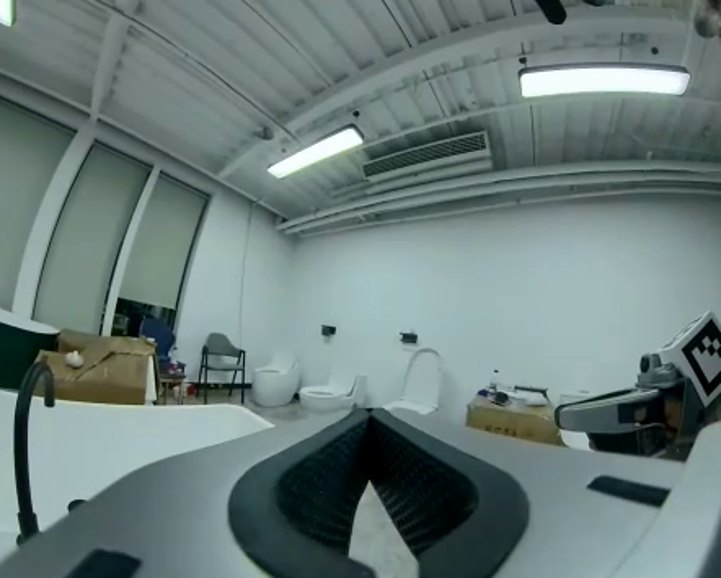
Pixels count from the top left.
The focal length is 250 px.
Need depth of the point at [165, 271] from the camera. 264.9 cm
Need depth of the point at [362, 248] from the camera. 329.5 cm
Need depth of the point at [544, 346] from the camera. 187.6 cm
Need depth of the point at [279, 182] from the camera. 319.1 cm
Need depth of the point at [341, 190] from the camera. 312.1 cm
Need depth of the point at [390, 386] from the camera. 262.5 cm
